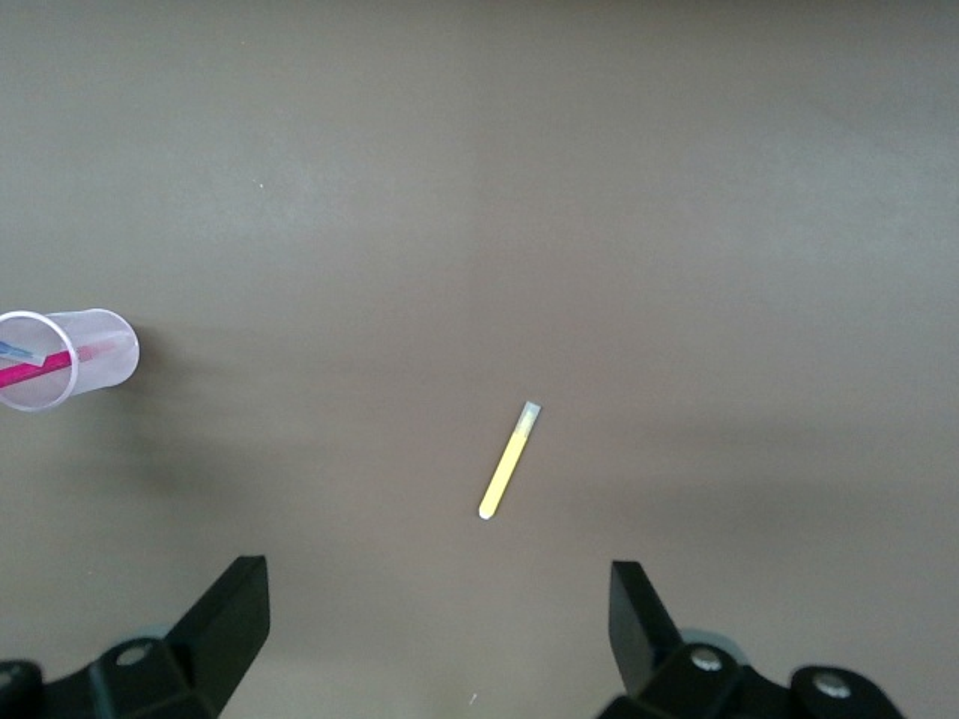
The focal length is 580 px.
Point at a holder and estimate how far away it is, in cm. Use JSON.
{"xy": [111, 352], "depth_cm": 56.2}
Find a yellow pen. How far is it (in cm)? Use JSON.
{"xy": [508, 462], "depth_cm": 60.3}
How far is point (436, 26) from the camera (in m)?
0.55
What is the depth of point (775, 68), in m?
0.55
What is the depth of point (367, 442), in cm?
61.2
